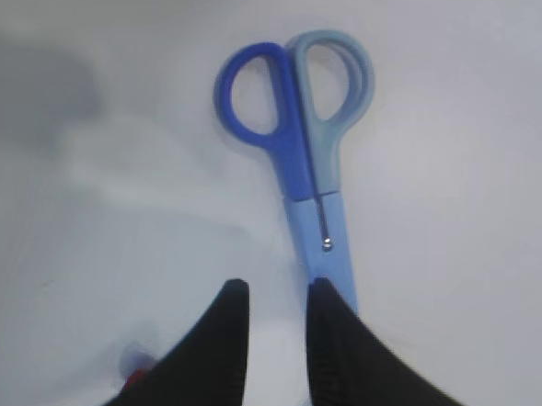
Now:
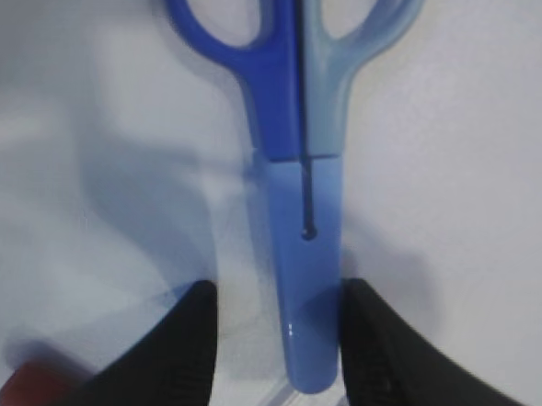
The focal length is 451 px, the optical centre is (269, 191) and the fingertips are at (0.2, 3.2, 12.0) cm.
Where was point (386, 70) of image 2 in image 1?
[359, 137]
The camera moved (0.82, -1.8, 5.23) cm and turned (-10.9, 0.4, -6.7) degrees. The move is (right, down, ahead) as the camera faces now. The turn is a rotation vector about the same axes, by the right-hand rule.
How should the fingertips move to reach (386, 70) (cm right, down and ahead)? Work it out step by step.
In image 1: (359, 137)
Lens distortion: small
With the camera's turn undone = (359, 137) rotated by (10.9, -0.4, 6.7) degrees = (370, 59)
Disparity in x = 370 − 386 = -16 px
Pixels from centre = 370 − 269 = 101 px
Depth = (focal length × move right − pixels from centre × move ahead) / disparity = (451 × 0.82 − 101 × 5.23) / (-16) = (369.82 − 528.23) / (-16) = -158.41 / (-16) = 9.9 cm
Right of the camera = (x − centre x) × depth / focal length = (386 − 269) × 9.9 / 451 = 2.6 cm
Down from the camera = (y − centre y) × depth / focal length = (70 − 191) × 9.9 / 451 = -2.7 cm
Offset = (right, down, depth) − fingertips = (2.6, -2.7, 9.9) − (0.2, 3.2, 12.0) = (2.4, -5.9, -2.1) cm
Between the fingers? no
